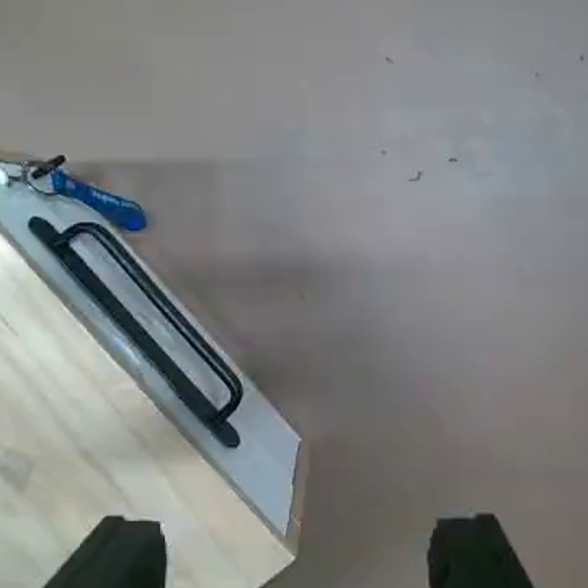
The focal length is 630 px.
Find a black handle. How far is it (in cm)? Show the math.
Pixel: (213, 415)
Endpoints: (129, 336), (169, 300)
Size in the image = sqrt((169 - 129)^2 + (336 - 300)^2) = 54 px
Real size ≈ 3.6 cm
Depth = focal length * real size / size in the image = 630 * 3.6 / 54 = 42.0 cm
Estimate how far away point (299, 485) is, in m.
0.516
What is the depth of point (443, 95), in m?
0.553
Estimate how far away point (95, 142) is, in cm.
55.8
